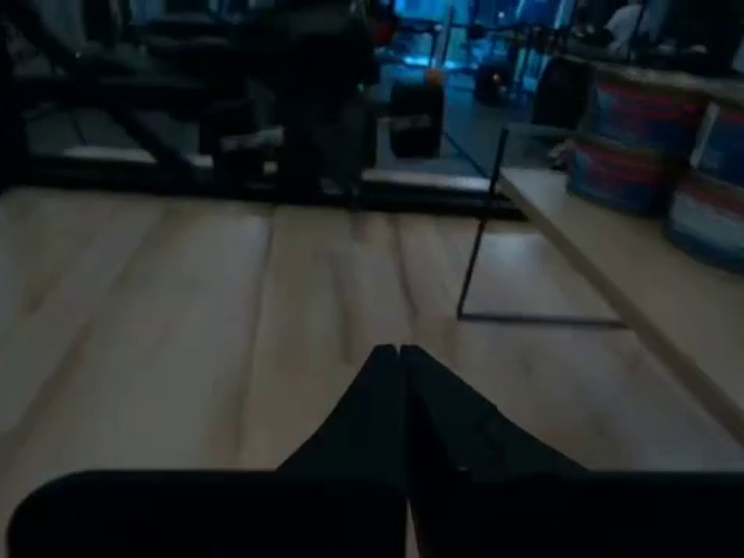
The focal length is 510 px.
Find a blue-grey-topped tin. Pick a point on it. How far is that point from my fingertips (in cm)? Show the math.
Where the fingertips would meet: pixel (402, 367), depth ≈ 10.9 cm
Blue-grey-topped tin: pixel (647, 101), depth ≈ 30.4 cm
Forward = object depth − fingertip depth = 30.4 − 10.9 = 19.5 cm
Right of the fingertips ≈ 16.8 cm
Down from the fingertips ≈ -12.8 cm
Distance = √(forward² + right² + down²) = √(19.5² + 16.8² + (-12.8)²) = 28.7 cm
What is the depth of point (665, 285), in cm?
24.5
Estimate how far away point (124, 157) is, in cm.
72.0
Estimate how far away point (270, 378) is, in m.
0.374
